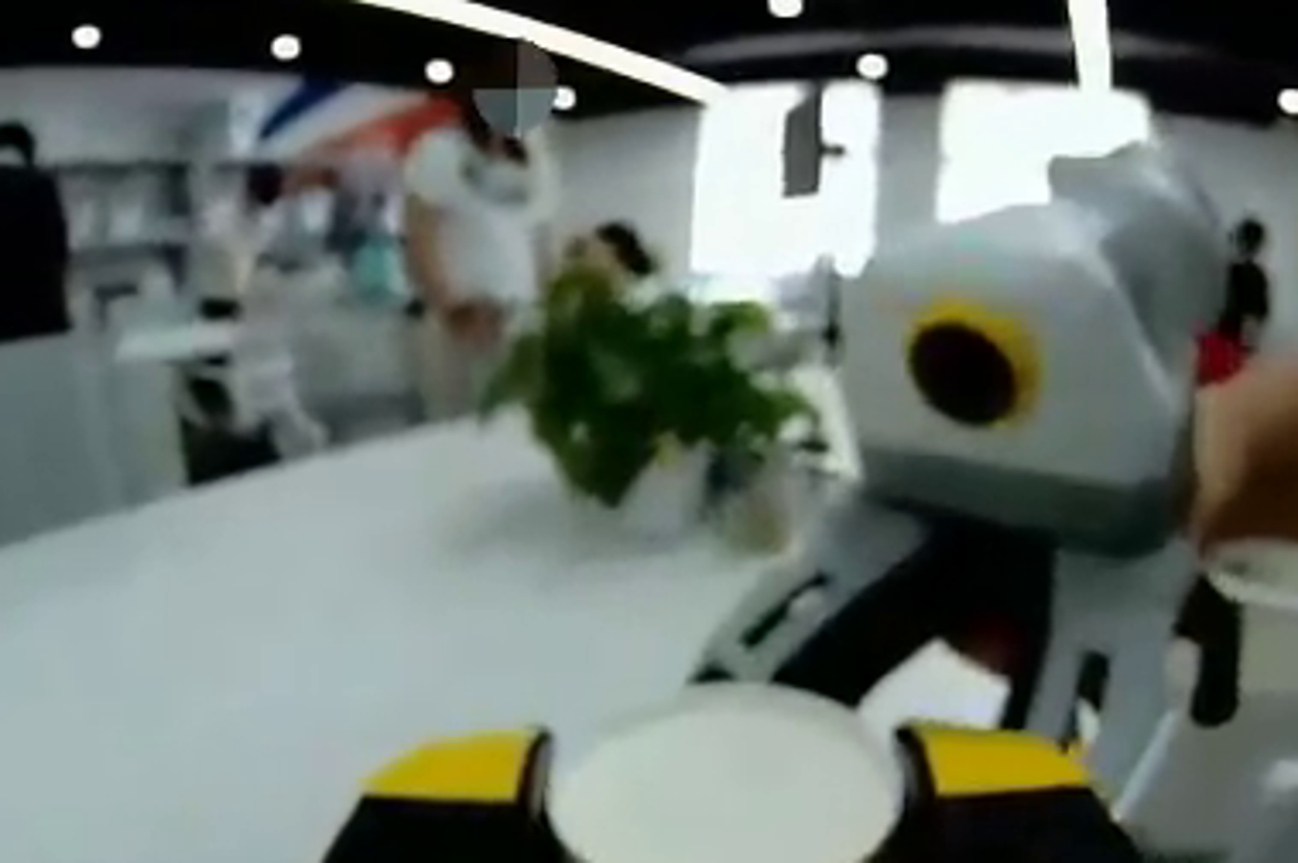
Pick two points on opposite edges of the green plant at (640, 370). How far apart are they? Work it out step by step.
Physical size: about 30.2 cm
Opposite edges: (524, 410), (771, 326)
Apparent size = sqrt((771 - 524)^2 + (410 - 326)^2) = 261 px
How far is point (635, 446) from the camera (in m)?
0.803
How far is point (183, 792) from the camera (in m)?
0.358
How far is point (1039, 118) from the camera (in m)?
4.865
